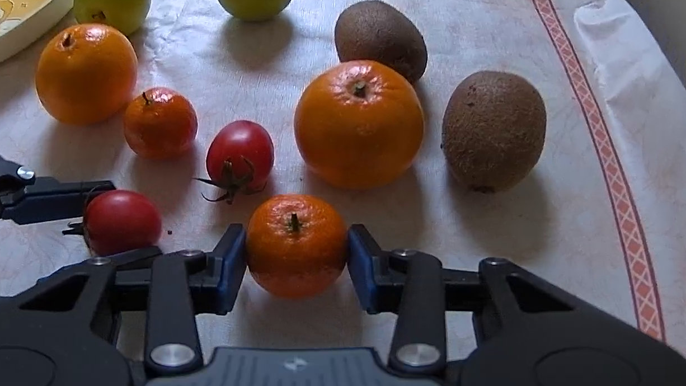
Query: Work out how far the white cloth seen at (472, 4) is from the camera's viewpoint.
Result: It's about 28.1 cm away.
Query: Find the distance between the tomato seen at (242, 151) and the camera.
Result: It's about 18.0 cm away.
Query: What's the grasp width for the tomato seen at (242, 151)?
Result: Close to 2.9 cm.
